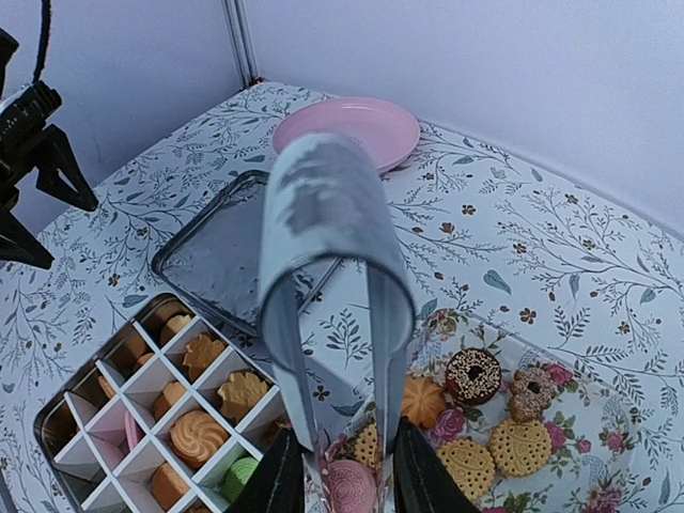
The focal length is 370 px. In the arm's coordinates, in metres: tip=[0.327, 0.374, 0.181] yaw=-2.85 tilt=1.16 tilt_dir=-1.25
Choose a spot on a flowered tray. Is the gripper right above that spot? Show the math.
Flowered tray: pixel (588, 421)
Spot straight below the gripper: (369, 487)
Offset right in the picture ≈ 0.179 m
Offset up in the picture ≈ 0.022 m
Picture right, in the arm's axes = (cos(yaw), sin(yaw)) = (cos(-2.85), sin(-2.85)) = (-0.958, -0.287)
Picture up, in the arm's axes = (-sin(yaw), cos(yaw)) = (0.287, -0.958)
Move = offset right * picture right + offset up * picture up = 0.179 * (-0.958, -0.287) + 0.022 * (0.287, -0.958) = (-0.165, -0.072) m
New position = tip + move = (0.327, 0.374) + (-0.165, -0.072) = (0.162, 0.302) m
Distance to move = sqrt((-0.165)^2 + (-0.072)^2) = 0.180 m
Lined up (within 0.02 m)? 0.180 >= 0.02, so no
